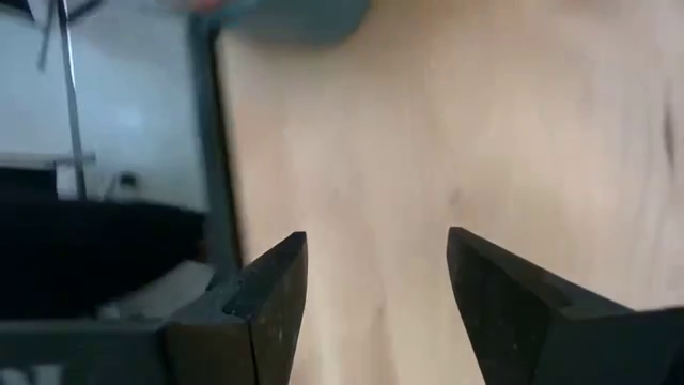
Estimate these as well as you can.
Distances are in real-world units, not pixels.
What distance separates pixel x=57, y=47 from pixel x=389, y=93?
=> 232.5 centimetres
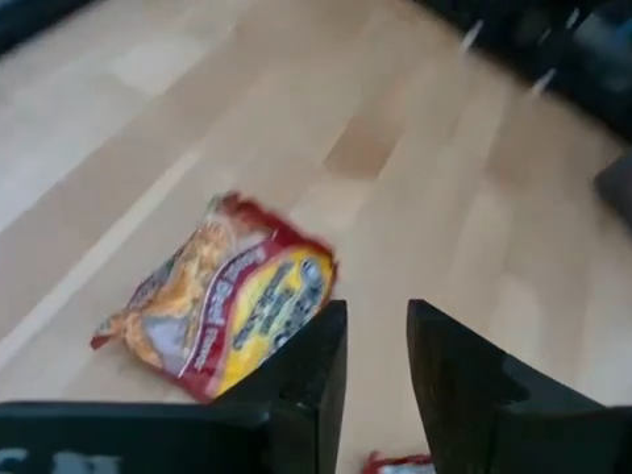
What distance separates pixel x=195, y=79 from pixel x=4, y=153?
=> 15.4 centimetres
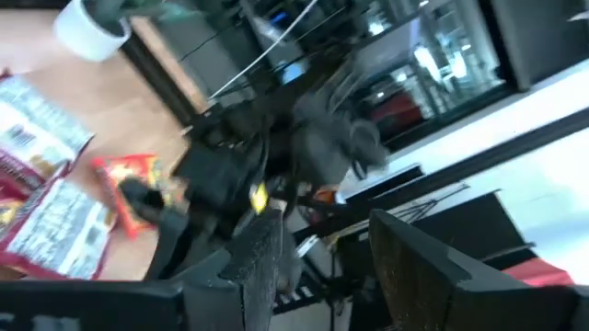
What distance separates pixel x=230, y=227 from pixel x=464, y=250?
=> 291.7 centimetres
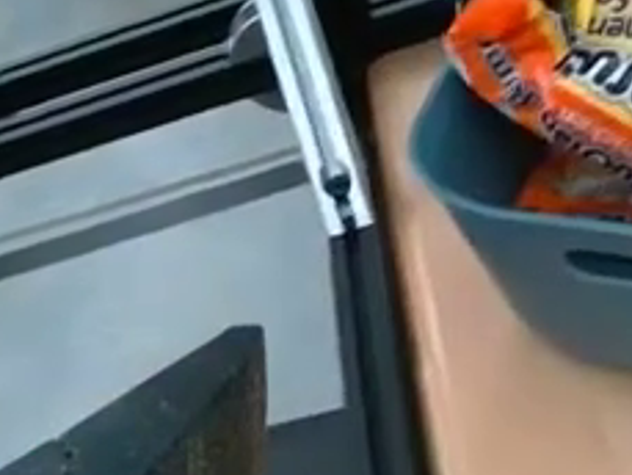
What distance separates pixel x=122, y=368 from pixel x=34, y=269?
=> 38.1 centimetres
